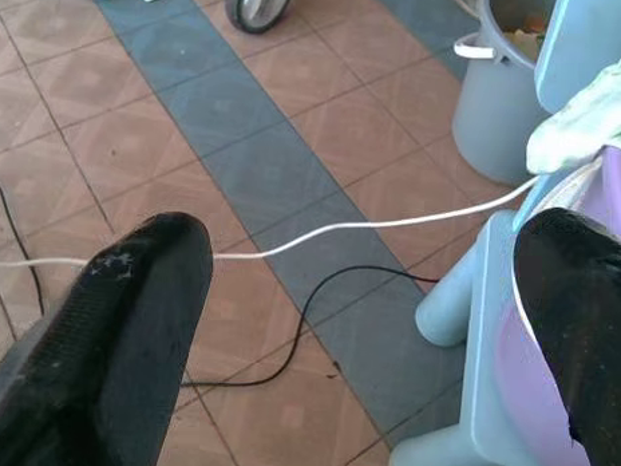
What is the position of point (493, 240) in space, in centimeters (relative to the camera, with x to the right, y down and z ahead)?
(21.7, 0.9, 63.8)

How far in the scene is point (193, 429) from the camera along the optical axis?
80.5cm

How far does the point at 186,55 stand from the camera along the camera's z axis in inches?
44.71

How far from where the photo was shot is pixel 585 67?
1.446 ft

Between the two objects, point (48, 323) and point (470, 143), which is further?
point (470, 143)

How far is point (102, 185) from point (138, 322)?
981 millimetres

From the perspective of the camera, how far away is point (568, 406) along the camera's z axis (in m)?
0.085

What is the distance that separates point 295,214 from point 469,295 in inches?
13.85

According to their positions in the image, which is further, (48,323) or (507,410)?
(507,410)

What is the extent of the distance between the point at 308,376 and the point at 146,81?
0.667 meters

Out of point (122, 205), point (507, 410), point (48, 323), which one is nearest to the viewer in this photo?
point (48, 323)

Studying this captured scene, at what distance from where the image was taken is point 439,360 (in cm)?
87.0

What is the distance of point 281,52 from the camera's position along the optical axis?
3.794 feet

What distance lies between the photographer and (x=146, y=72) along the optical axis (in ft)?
3.630

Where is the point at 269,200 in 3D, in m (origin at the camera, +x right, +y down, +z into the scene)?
(-0.072, -0.060, 0.986)

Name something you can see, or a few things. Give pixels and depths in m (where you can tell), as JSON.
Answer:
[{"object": "white cable", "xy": [340, 226]}, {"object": "grey bucket", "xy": [502, 93], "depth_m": 0.869}]

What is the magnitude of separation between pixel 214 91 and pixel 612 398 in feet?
3.593

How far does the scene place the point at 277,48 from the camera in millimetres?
1160
